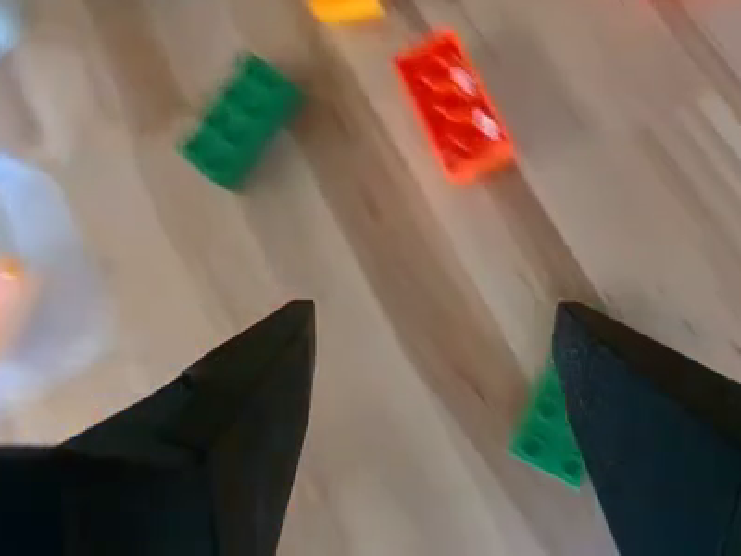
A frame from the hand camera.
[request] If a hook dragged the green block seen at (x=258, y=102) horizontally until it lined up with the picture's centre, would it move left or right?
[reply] right
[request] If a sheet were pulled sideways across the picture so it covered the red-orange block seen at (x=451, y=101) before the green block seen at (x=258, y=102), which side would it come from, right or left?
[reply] right
